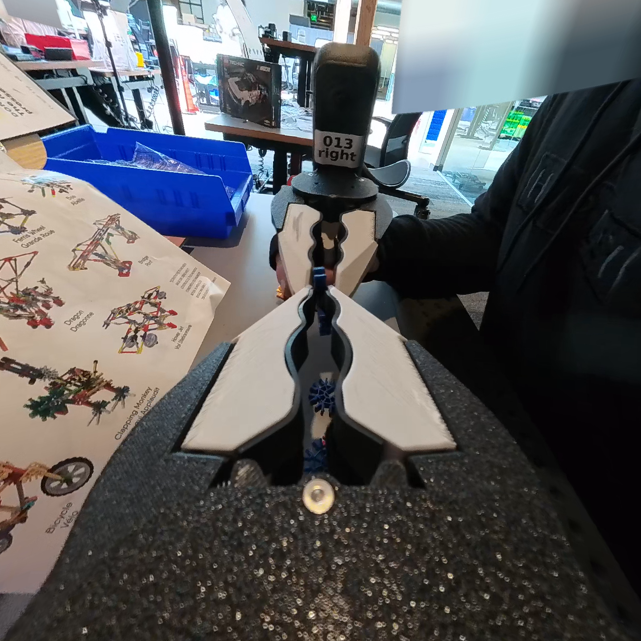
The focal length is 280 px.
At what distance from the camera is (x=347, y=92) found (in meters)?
0.191

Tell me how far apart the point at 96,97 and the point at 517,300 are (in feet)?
11.973

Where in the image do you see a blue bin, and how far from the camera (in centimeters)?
[154,187], 39.6 centimeters

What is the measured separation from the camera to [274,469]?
7.4cm

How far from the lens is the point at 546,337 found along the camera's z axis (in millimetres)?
247

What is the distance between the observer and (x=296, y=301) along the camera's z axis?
0.385ft

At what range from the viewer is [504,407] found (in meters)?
0.259

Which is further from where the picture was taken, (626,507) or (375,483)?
(626,507)

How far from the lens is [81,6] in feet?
6.519

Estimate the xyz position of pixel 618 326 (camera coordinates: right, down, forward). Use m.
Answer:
(0.206, 0.004, 0.190)

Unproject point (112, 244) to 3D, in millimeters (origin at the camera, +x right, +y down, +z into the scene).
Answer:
(-125, -46, 168)

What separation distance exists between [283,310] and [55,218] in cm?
14.5

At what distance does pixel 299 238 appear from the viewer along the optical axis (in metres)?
0.182

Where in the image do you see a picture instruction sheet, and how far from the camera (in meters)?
(82, 309), 0.137 meters

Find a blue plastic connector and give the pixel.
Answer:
(323, 322)

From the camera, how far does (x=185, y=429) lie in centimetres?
6.8

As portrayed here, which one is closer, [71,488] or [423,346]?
[71,488]

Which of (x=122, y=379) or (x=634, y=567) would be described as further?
(x=634, y=567)

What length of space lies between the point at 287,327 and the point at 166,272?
0.128m

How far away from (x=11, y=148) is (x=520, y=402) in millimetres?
464
